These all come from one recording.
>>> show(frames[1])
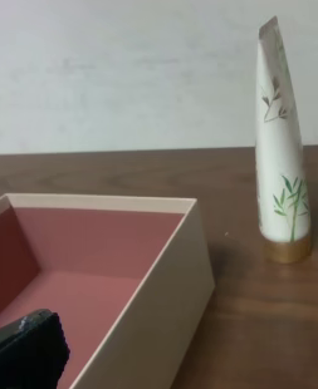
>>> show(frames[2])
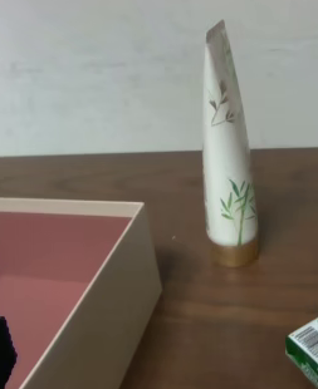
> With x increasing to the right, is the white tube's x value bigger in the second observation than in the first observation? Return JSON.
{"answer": "no"}
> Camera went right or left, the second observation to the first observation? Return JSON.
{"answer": "left"}
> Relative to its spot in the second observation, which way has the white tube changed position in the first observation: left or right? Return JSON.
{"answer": "right"}
